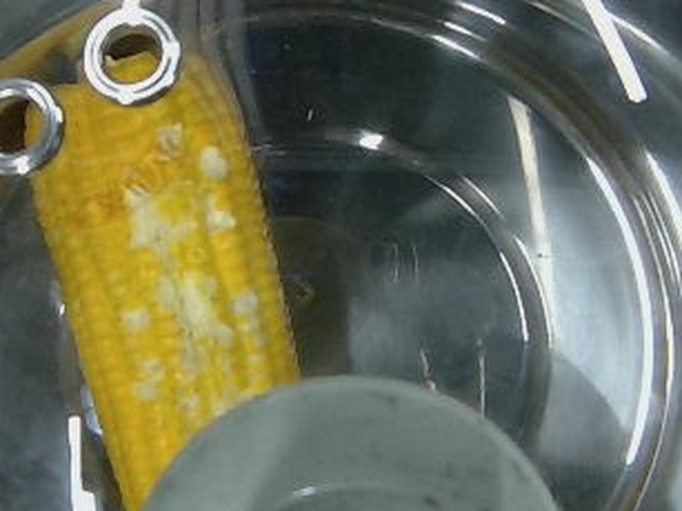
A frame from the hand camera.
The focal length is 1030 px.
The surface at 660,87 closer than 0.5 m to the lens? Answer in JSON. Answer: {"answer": true}
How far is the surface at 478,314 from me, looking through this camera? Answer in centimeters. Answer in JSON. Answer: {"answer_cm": 30.4}
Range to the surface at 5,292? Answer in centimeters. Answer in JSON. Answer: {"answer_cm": 25.8}
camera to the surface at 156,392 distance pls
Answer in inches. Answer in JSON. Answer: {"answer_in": 9.4}
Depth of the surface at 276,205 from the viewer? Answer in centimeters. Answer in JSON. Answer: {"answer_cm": 29.8}
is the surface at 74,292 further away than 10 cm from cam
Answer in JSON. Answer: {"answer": true}
